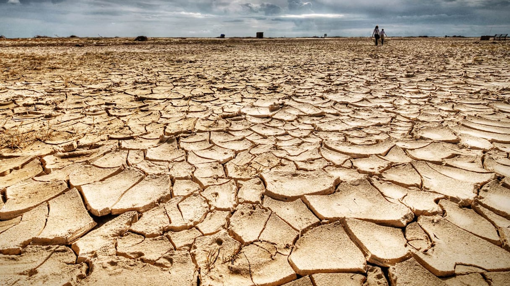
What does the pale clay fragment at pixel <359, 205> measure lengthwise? about 380 mm
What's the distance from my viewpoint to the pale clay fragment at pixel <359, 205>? about 1003 mm
